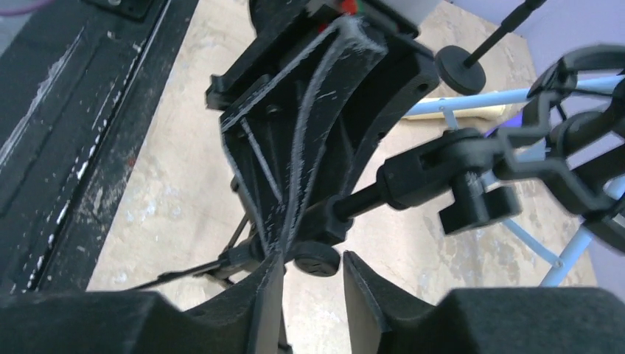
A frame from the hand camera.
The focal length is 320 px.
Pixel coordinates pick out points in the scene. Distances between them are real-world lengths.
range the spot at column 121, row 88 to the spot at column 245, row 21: 20.6 cm.
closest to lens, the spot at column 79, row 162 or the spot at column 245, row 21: The spot at column 79, row 162.
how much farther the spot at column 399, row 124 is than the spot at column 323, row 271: 35.0 cm.
